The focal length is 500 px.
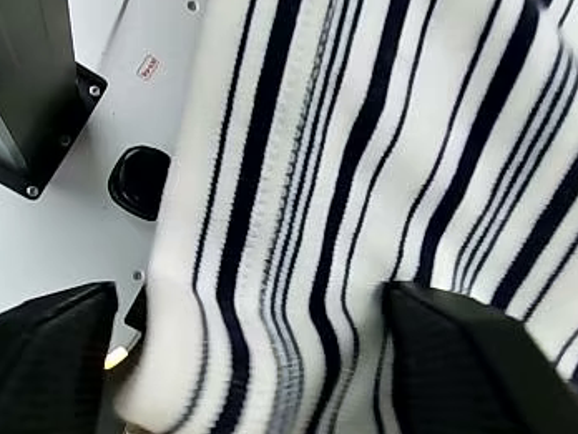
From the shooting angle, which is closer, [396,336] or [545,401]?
[545,401]

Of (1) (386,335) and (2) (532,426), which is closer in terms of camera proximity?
(2) (532,426)

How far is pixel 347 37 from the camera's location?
3.74 inches

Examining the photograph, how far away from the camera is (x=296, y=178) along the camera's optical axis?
0.10 metres

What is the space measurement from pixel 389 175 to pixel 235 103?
3.3 cm

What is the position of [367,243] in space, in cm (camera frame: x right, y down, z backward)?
(1.5, 0.5, -9.9)

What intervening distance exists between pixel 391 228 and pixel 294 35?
0.04 metres

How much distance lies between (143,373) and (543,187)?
0.09m

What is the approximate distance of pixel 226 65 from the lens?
0.298 feet

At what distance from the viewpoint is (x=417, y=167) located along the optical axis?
10.3 centimetres

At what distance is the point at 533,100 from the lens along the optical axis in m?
0.10

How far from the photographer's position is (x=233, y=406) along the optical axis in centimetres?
8.6

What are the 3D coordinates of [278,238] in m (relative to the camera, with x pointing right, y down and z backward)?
(-0.002, 0.004, -0.095)

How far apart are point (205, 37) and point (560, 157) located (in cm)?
7.2

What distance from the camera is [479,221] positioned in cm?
10.6

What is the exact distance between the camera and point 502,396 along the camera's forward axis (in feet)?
0.20

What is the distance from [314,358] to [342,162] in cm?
3.8

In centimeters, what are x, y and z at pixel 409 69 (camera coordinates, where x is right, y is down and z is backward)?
(2.3, -2.8, -10.0)

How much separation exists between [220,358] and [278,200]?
3.1cm

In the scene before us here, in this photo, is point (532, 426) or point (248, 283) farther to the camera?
point (248, 283)

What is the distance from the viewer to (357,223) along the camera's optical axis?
0.10 meters
